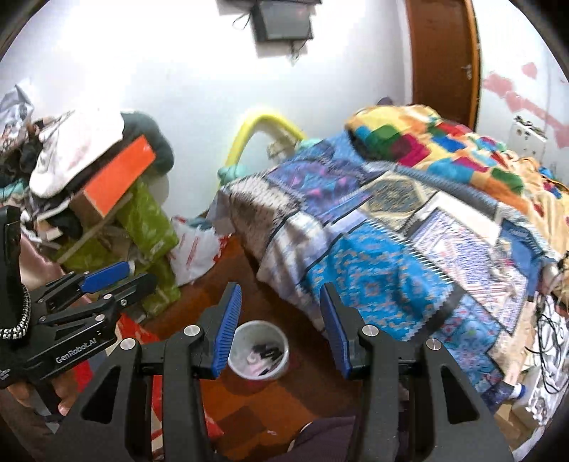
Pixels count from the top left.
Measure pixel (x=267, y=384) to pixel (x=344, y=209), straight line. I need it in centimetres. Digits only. 61.0
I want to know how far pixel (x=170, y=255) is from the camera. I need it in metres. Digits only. 0.938
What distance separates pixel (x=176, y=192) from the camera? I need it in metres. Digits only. 1.063
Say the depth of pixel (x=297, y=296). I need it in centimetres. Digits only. 46.6
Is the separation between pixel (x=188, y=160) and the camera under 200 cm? yes
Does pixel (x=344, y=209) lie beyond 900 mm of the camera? no
